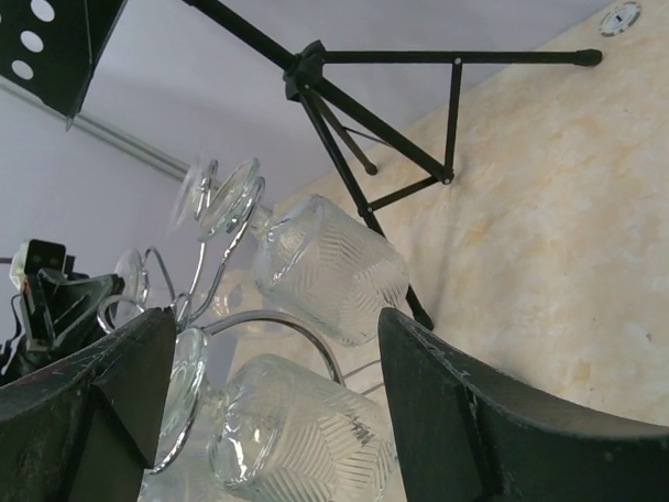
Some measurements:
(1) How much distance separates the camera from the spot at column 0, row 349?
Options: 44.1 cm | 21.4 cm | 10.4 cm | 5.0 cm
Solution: 44.1 cm
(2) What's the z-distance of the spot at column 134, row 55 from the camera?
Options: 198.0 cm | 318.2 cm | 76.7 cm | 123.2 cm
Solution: 76.7 cm
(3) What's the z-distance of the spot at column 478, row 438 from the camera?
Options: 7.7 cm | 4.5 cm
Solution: 7.7 cm
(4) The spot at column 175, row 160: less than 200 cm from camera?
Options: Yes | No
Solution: Yes
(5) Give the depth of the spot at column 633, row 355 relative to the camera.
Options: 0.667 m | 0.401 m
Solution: 0.401 m
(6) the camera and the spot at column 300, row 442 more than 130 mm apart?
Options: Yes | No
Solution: Yes
